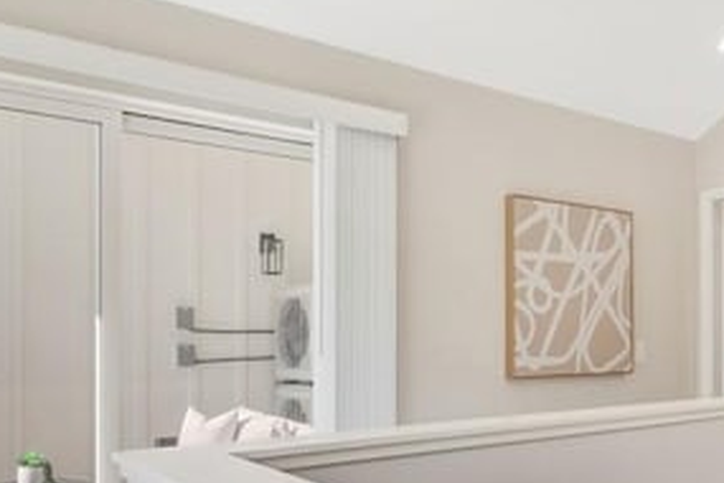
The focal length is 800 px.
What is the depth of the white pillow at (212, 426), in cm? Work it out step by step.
Opposite edges: (180, 426), (238, 428)
Real span ≈ 21.7 cm
Apparent span = √((238 − 180)² + (428 − 426)²) = 58 px
Depth = focal length × real span / apparent span = 800 × 21.7 / 58 = 299.3 cm
